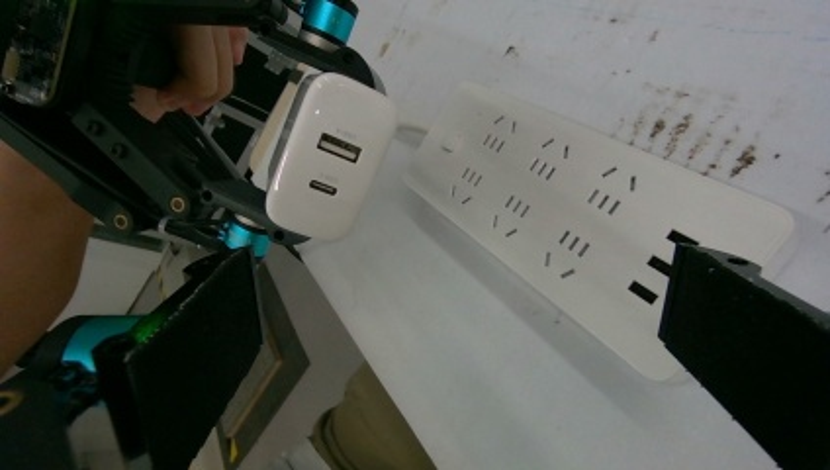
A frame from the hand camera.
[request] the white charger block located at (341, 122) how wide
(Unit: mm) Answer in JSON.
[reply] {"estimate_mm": 29}
